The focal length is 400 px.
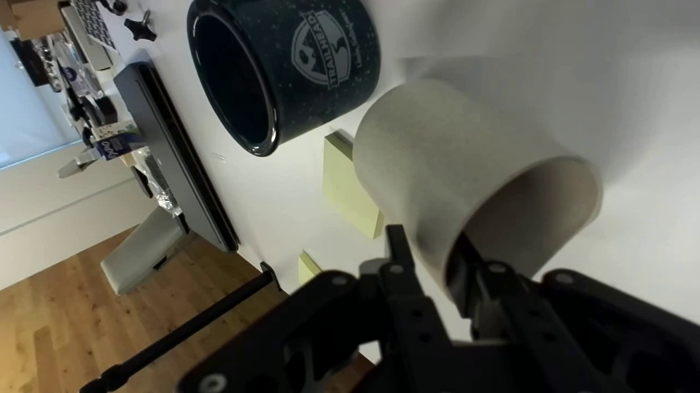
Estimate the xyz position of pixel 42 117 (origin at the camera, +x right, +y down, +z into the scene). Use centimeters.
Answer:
(-273.4, -72.3, 353.9)

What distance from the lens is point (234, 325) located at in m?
2.319

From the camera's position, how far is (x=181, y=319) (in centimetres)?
258.2

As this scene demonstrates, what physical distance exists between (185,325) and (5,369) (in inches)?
110.20

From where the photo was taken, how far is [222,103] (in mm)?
300

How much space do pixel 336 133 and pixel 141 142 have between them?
82.9 cm

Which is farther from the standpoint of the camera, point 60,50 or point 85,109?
point 85,109

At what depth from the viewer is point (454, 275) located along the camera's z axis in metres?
0.152

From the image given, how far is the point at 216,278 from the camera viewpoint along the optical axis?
2.867m

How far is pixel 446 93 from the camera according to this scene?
0.188 meters

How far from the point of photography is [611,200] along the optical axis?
200 millimetres

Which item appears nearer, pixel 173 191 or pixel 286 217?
pixel 286 217

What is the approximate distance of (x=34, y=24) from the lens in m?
1.231

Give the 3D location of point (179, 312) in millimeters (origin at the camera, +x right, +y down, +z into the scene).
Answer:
(-1136, 744, 2636)

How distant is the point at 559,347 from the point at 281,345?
0.060 m

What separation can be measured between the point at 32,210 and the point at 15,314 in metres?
0.885

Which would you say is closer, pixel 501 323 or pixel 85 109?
pixel 501 323
